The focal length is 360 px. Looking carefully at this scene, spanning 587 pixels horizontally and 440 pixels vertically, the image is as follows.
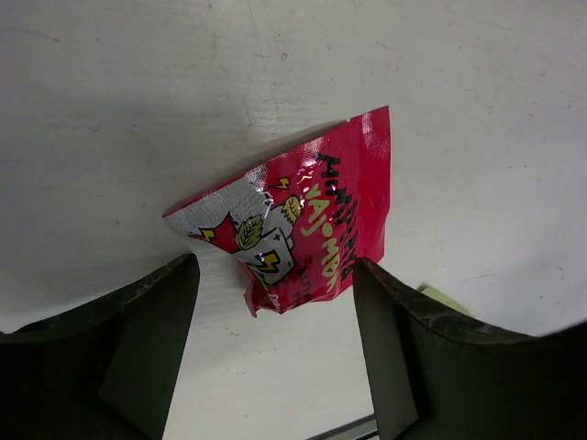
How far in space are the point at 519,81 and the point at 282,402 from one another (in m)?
0.240

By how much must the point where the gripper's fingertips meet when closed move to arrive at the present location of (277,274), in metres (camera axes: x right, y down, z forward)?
(0.002, 0.003, -0.009)

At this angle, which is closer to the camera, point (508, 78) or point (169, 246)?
point (169, 246)

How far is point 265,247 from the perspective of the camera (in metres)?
0.134

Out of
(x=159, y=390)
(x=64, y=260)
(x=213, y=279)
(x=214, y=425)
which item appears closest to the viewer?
(x=159, y=390)

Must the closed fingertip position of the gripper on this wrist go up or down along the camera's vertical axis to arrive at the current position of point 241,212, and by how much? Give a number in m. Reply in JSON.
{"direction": "up", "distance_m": 0.021}

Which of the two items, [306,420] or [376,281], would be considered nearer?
[376,281]

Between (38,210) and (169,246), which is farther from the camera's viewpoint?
(169,246)

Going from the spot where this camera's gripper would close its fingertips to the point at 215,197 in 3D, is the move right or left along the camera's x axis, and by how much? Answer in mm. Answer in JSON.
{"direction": "left", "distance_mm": 20}

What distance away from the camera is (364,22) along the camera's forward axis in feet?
0.413

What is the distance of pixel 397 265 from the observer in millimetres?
216

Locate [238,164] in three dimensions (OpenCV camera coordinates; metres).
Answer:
(-0.018, -0.022, 0.136)

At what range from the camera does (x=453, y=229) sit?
0.721ft

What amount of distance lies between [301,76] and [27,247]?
0.363ft

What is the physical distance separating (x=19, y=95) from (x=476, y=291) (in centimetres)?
30.0

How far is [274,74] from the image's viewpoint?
123 mm

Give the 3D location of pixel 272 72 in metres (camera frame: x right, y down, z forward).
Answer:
(-0.005, -0.052, 0.123)

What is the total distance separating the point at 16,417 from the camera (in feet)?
0.184

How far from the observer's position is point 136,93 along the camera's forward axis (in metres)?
0.109

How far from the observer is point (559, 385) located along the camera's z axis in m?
0.040

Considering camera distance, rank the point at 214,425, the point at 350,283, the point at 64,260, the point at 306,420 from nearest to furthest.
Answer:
the point at 64,260
the point at 350,283
the point at 214,425
the point at 306,420

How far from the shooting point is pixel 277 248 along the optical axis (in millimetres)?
137

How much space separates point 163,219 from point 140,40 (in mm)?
61

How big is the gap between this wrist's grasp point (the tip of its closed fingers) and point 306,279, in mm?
16

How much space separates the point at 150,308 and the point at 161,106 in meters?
0.063

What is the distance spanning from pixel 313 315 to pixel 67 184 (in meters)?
0.144

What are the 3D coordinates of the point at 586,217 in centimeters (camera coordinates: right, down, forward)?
(24.4, -0.5, 29.0)
